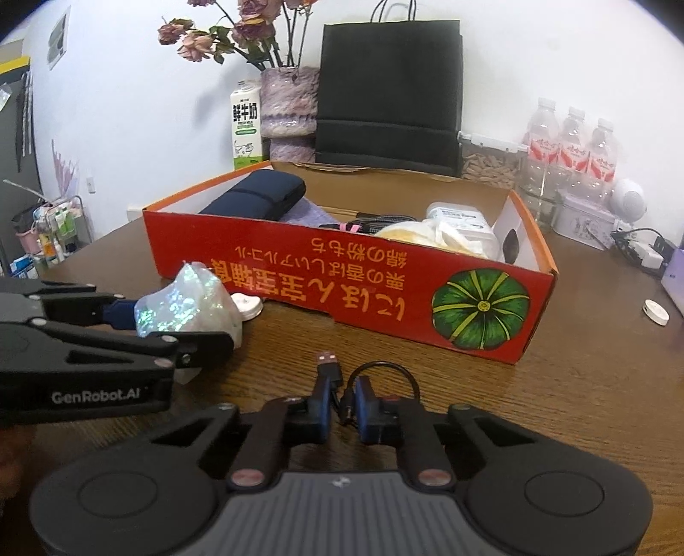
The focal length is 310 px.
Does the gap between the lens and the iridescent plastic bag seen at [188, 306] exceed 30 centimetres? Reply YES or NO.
NO
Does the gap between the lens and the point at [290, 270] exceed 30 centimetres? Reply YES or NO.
NO
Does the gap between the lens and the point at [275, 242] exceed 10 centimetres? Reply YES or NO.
YES
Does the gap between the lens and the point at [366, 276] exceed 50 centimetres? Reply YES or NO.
NO
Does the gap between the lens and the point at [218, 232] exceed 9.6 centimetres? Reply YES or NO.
YES
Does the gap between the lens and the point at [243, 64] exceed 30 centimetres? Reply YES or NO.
YES
